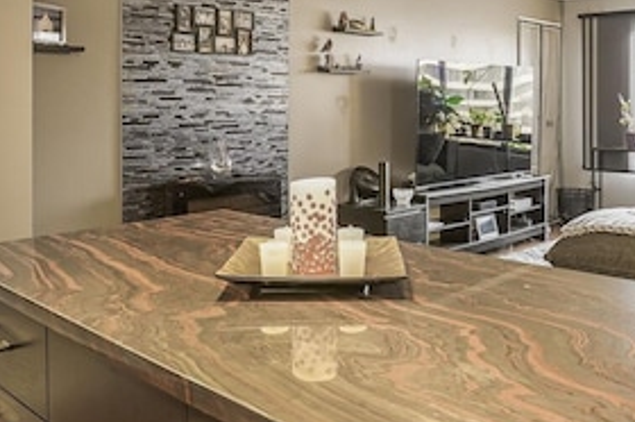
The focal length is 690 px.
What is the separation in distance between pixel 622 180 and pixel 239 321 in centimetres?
645

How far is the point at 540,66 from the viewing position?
673cm

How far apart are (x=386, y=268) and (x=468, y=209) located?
13.4 ft

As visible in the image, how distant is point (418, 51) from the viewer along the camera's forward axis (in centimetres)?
537

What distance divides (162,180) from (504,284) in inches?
110

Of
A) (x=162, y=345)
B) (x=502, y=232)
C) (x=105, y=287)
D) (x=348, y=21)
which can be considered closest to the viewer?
(x=162, y=345)

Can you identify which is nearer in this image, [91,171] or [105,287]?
[105,287]

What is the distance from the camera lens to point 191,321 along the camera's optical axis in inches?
46.7

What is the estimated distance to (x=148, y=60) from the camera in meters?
3.75

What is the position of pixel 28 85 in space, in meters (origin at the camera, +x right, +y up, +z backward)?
(-1.18, 0.53, -2.91)

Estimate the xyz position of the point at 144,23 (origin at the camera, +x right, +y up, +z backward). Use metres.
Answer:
(-0.93, 1.02, -3.70)

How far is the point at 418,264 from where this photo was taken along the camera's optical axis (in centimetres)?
158

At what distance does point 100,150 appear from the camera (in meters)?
3.64

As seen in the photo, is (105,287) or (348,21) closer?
(105,287)

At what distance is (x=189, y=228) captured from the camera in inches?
79.1

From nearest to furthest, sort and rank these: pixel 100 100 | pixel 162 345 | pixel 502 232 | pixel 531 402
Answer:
pixel 531 402, pixel 162 345, pixel 100 100, pixel 502 232

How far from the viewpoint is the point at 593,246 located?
3.34 meters

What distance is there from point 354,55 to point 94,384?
3979 millimetres

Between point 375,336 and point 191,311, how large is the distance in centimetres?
33

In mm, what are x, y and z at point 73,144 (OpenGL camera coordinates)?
(-1199, 350, -3536)

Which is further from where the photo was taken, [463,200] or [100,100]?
[463,200]

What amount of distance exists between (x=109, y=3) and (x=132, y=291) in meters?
2.63

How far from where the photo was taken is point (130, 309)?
125 cm
